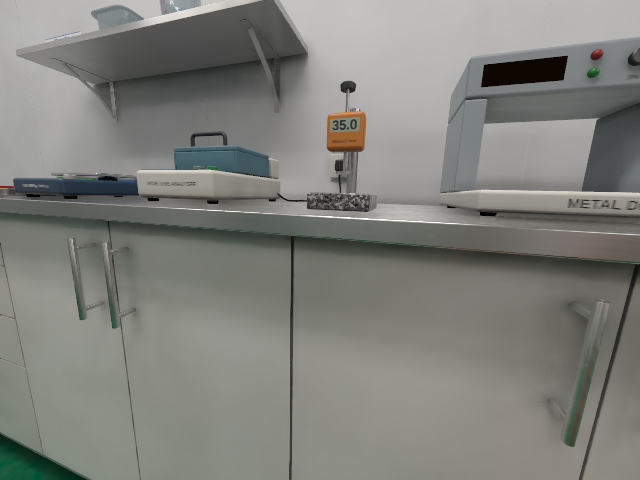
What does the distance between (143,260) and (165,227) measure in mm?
93

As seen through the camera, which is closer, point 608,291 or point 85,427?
point 608,291

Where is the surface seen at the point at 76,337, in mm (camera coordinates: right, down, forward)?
(-580, 232, 594)

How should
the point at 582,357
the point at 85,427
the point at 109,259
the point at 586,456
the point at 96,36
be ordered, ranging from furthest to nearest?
the point at 96,36 → the point at 85,427 → the point at 109,259 → the point at 586,456 → the point at 582,357

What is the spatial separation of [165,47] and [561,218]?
1222 mm

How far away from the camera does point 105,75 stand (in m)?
1.105

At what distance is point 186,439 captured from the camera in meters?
0.534

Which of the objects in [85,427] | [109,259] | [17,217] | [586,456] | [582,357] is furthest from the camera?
[85,427]

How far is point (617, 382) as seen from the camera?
28.8cm

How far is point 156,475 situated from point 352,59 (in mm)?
1294

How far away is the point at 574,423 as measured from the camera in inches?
10.59

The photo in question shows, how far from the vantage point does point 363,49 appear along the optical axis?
831mm

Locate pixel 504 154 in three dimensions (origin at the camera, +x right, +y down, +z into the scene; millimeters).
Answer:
(564, -261, 763)

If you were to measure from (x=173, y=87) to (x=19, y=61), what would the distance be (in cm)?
105.5

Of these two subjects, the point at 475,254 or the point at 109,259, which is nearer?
the point at 475,254

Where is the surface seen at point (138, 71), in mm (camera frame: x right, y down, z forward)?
(-770, -715, 1059)

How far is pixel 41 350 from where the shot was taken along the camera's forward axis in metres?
0.650

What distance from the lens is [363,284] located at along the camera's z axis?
0.360 metres

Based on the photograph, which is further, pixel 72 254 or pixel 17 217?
pixel 17 217

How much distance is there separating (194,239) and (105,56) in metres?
1.044

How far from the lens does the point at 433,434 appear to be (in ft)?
1.197

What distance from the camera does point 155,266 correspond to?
18.82 inches

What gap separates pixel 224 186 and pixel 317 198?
0.236m
